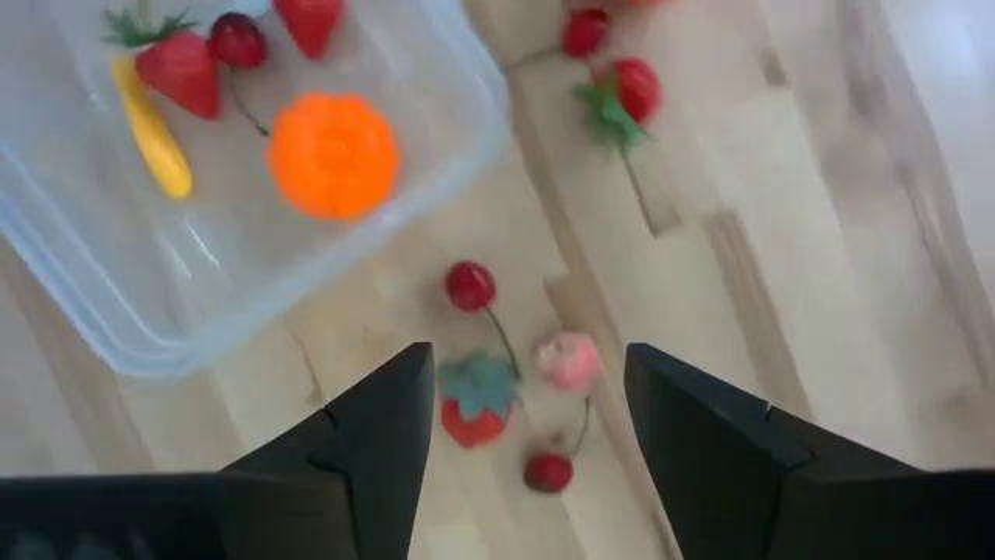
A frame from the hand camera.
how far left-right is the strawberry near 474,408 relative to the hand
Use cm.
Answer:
Around 1.9cm left.
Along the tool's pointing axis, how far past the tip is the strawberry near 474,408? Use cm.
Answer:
That'd be 8.6cm.
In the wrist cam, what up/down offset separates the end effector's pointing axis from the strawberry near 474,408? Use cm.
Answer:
7.1cm down relative to the gripper axis.
